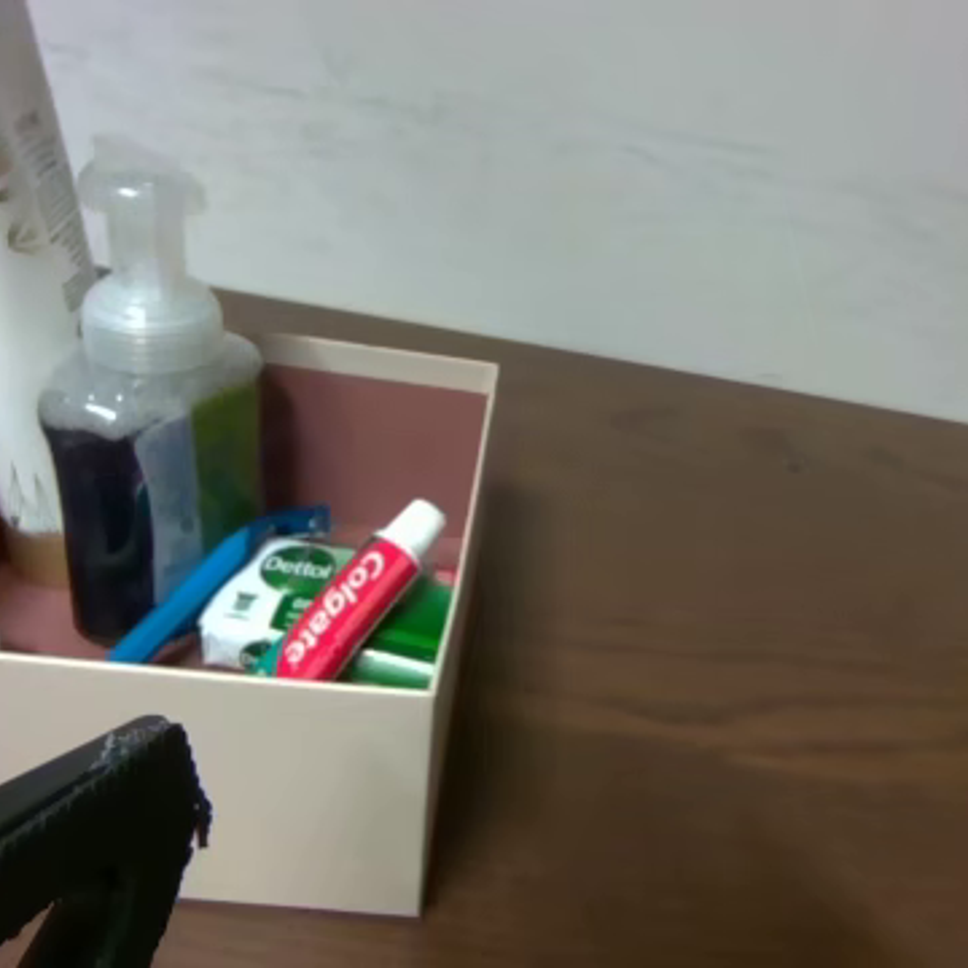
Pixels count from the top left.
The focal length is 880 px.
After a 13 centimeters push forward along its pointing axis, is the end effector still shy of the white tube?
a. Yes
b. No
Answer: a
How far should you strafe to line up with the white tube?
a. right 18.0 centimeters
b. left 18.0 centimeters
Answer: b
